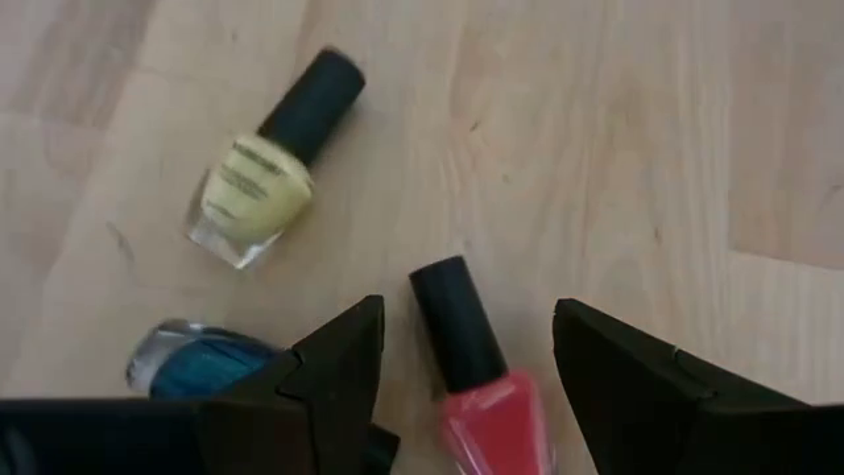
If this photo were rotated 360 degrees, which side would the yellow bottle at (x=253, y=197) be on, right or left? left
A tool is carried from the yellow bottle at (x=253, y=197) straight over to the dark cap at (x=467, y=351). Does it head left or right in the picture? right
With y growing downward, would a filter keeping objects whose y is smaller than the y of the red bottle at (x=493, y=417) keep the yellow bottle at (x=253, y=197)? yes
